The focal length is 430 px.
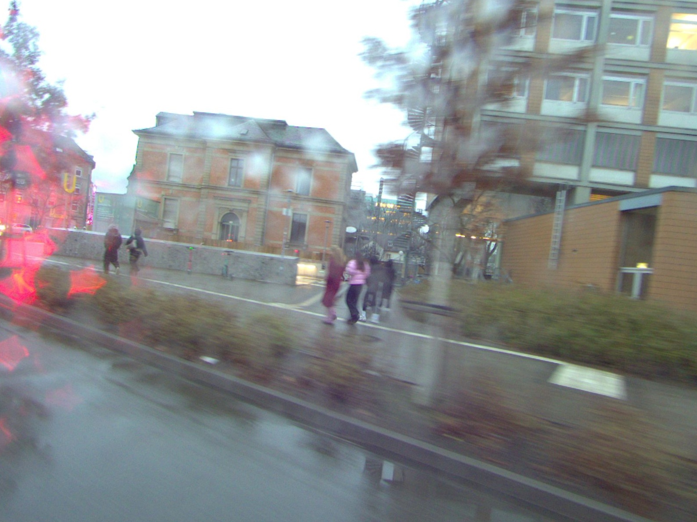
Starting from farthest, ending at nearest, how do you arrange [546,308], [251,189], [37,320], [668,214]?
[251,189]
[668,214]
[546,308]
[37,320]

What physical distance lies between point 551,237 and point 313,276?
646 inches

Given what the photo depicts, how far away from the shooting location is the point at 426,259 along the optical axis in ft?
136

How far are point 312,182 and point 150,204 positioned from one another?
13.8 metres

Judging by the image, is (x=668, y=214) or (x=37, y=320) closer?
(x=37, y=320)

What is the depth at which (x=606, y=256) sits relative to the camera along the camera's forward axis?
17.3 meters

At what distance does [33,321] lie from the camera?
24.0ft

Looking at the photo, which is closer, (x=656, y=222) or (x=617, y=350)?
(x=617, y=350)

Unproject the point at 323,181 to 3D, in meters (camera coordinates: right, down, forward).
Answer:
(-2.29, -6.99, 39.24)

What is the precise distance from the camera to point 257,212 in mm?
38824

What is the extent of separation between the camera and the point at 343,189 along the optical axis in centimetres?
3904

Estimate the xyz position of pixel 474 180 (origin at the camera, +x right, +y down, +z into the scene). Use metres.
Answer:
(1.28, -0.79, 4.42)

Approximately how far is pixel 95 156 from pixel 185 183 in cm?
3036

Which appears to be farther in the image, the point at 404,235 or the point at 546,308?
the point at 404,235

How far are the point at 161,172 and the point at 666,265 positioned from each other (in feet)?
129

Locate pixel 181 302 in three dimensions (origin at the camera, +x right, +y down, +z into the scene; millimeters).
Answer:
(-2598, 630, 6631)

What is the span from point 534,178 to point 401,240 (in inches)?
1207

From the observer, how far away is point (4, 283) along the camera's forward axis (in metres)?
9.14

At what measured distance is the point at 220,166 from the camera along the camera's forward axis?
3919cm

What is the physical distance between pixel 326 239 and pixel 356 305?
2278 cm

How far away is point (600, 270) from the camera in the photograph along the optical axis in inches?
691

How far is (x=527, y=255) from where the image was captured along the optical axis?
958 inches

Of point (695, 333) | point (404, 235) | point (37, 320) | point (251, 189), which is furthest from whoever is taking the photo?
point (251, 189)
